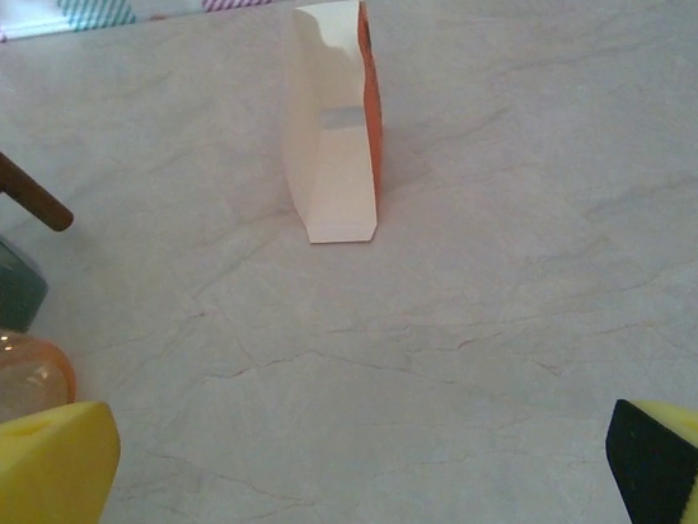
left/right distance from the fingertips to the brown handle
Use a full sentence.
The left/right displacement of the brown handle relative to the tool tip is 24.1 centimetres left.
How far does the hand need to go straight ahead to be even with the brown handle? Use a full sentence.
Only counting the approach direction, the brown handle is forward of the fingertip plane by 24.8 centimetres.
